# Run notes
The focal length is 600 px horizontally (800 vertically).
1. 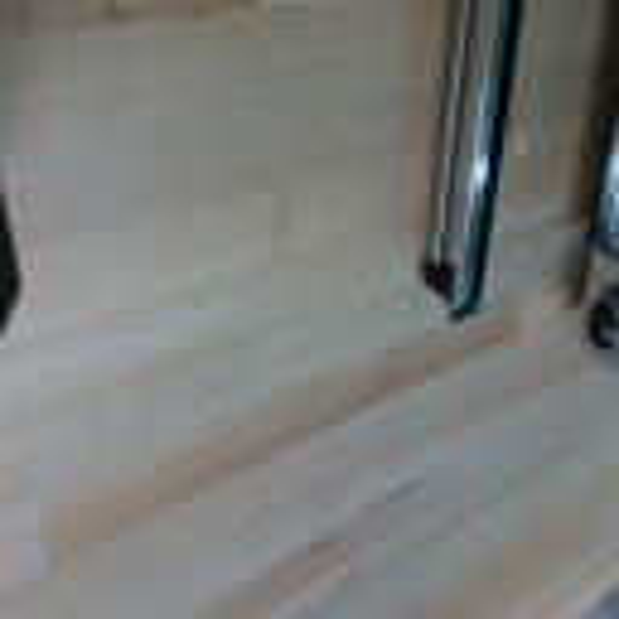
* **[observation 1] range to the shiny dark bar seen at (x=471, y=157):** 40.4 cm
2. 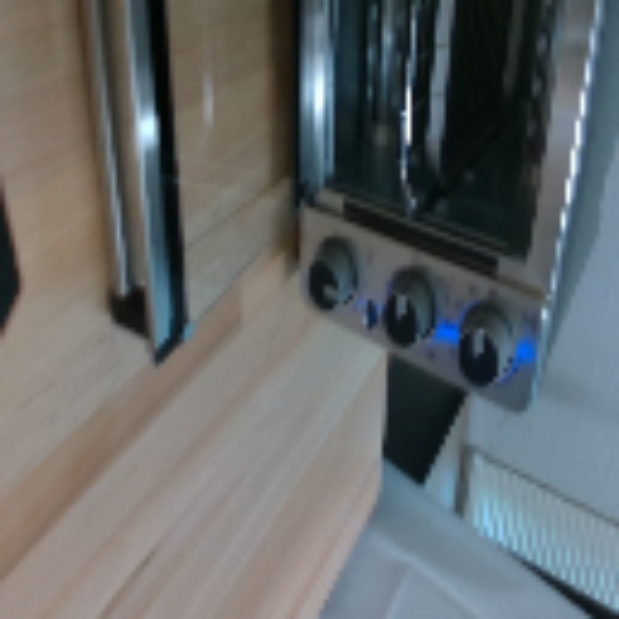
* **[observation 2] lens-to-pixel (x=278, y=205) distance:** 48.0 cm
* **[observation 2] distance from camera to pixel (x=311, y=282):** 45.9 cm
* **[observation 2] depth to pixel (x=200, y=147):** 39.2 cm
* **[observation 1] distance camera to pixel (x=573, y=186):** 50.1 cm
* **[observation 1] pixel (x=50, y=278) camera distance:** 31.2 cm
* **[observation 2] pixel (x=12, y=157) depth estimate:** 28.4 cm
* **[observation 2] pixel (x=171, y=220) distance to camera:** 33.4 cm
